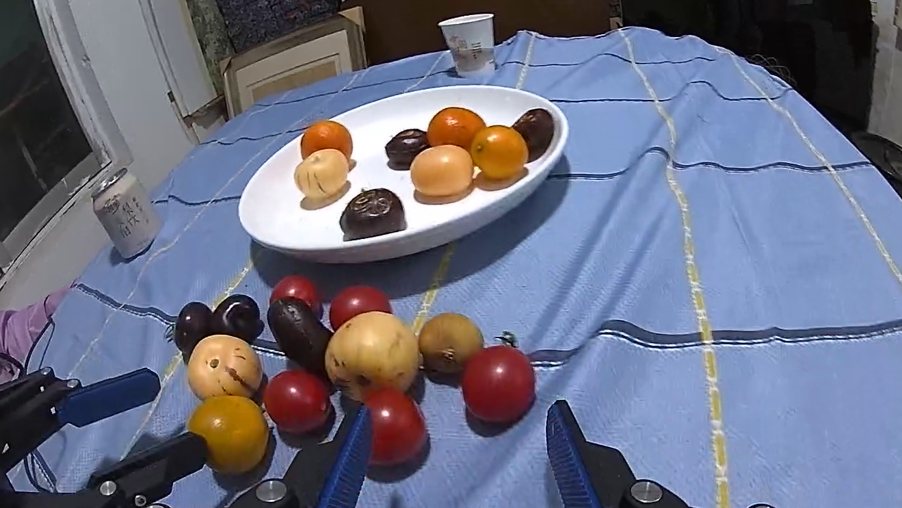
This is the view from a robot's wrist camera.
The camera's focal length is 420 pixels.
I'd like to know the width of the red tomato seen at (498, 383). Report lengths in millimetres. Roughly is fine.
Around 29mm across.
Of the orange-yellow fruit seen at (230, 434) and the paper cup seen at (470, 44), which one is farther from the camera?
Looks like the paper cup.
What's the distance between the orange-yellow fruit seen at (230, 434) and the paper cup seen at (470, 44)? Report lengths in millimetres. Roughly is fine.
526mm or so.
